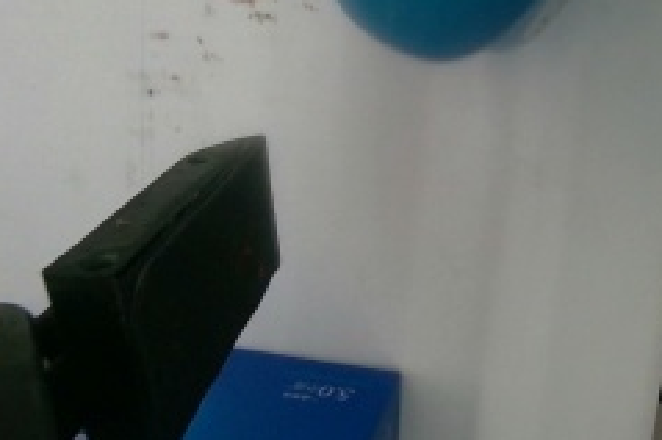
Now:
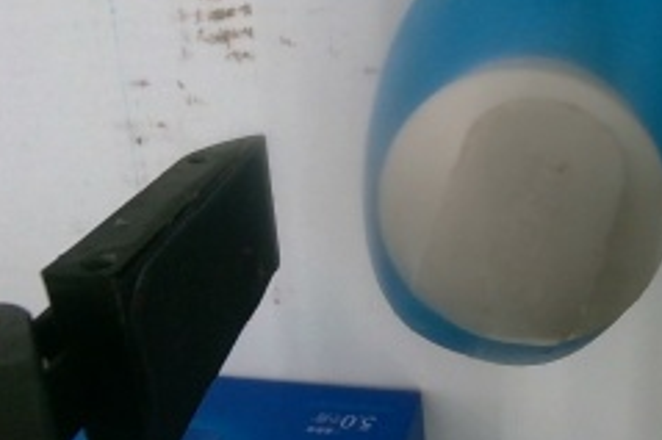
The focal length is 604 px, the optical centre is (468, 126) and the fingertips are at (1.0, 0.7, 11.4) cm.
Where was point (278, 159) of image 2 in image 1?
[285, 126]
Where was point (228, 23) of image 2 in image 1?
out of view
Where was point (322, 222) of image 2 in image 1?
[320, 190]
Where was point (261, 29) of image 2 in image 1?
out of view
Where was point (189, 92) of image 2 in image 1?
[207, 48]
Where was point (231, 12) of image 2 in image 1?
out of view
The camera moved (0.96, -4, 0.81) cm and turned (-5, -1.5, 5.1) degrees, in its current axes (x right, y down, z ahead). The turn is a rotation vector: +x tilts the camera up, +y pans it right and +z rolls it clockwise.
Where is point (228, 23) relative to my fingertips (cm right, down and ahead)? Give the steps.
Same point in image 1: out of view, so can't triangulate
Depth ≈ 30.2 cm
Right of the camera = (x − centre x) × depth / focal length = (228 − 468) × 30.2 / 604 = -12.0 cm
Down from the camera = (y − centre y) × depth / focal length = (23 − 126) × 30.2 / 604 = -5.1 cm
From the fingertips = (right, down, depth) − fingertips = (-12.0, -5.1, 30.2) − (1.0, 0.7, 11.4) = (-13.0, -5.8, 18.8) cm
If I closed now, would that point be between the fingertips? no
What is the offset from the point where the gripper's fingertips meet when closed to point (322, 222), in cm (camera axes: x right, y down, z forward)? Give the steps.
Same point in image 1: (320, 190)
Lens distortion: small
Without the rotation = (320, 190) rotated by (5, 1.5, -5.1) degrees = (341, 149)
Parallax in y = 149 − 222 = -73 px
Pixels from centre = 149 − 126 = 23 px
Depth = (focal length × move down − pixels from centre × move ahead) / parallax = (604 × (-4) − 23 × 0.81) / (-73) = (-2416 − 18.63) / (-73) = -2434.63 / (-73) = 33.4 cm
Right of the camera = (x − centre x) × depth / focal length = (322 − 468) × 33.4 / 604 = -8.1 cm
Down from the camera = (y − centre y) × depth / focal length = (222 − 126) × 33.4 / 604 = 5.3 cm
From the fingertips = (right, down, depth) − fingertips = (-8.1, 5.3, 33.4) − (1.0, 0.7, 11.4) = (-9.1, 4.6, 22.0) cm
If I closed now, would that point be between the fingertips? no
